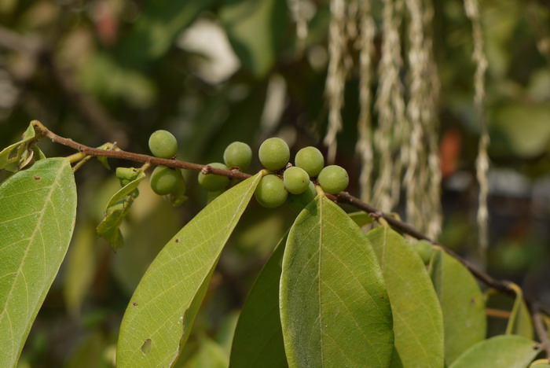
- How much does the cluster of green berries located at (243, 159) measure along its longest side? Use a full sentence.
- Lengthwise, the cluster of green berries located at (243, 159) comes in at around 4.8cm.
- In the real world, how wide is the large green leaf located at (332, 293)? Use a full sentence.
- The width of the large green leaf located at (332, 293) is 2.4cm.
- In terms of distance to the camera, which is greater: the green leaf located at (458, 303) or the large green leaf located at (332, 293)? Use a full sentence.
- Depth comparison of the green leaf located at (458, 303) and the large green leaf located at (332, 293): the farther is the green leaf.
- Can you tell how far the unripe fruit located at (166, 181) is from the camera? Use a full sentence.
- The distance between the lens and the unripe fruit located at (166, 181) is 23.5cm.
